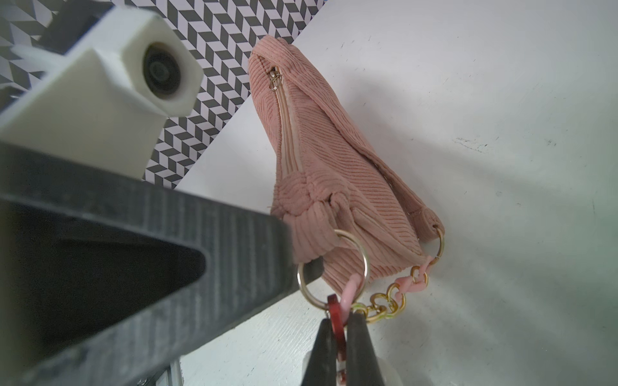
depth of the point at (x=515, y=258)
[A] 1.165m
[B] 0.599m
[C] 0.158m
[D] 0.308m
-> C
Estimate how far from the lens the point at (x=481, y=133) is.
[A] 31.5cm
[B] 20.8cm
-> B
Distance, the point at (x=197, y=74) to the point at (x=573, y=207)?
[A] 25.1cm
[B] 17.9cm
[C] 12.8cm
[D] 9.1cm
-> A
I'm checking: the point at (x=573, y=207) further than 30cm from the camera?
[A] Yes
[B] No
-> B
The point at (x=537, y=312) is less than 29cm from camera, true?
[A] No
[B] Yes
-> B
